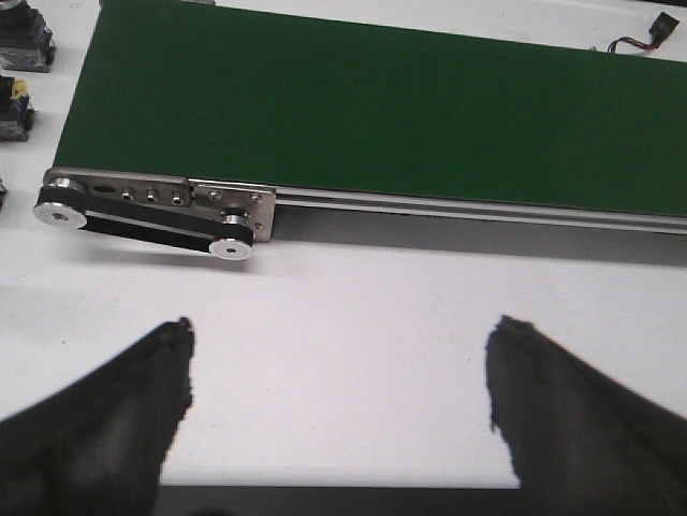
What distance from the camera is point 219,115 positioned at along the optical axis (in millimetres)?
337

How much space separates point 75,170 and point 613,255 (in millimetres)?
387

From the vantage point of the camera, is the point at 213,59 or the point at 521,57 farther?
the point at 521,57

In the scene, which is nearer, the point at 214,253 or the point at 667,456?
the point at 667,456

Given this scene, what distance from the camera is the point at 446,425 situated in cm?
33.9

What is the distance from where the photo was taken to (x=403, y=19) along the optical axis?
0.508 metres

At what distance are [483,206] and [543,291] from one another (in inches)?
3.91

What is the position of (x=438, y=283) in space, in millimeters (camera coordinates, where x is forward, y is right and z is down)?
(386, 69, 36)

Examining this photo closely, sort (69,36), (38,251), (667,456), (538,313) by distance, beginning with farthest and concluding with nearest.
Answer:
(69,36), (538,313), (38,251), (667,456)

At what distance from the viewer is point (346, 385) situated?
0.341 metres

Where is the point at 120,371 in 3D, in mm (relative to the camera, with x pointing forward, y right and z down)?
(88, -37, 23)

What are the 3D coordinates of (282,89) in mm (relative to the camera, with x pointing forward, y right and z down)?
(355, -41, -97)

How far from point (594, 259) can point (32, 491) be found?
42.1cm

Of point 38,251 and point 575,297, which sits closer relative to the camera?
point 38,251

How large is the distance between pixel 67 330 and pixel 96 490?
0.937ft

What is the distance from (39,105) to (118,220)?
0.488ft

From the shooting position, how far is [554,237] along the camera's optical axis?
16.53 inches

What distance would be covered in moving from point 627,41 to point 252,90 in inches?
15.97

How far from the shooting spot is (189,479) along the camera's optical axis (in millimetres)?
303

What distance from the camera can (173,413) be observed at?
0.336 feet

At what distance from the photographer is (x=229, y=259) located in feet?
1.135

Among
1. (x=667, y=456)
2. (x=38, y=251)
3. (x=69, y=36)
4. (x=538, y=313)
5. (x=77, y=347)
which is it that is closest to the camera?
(x=667, y=456)

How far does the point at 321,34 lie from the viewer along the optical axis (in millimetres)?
383
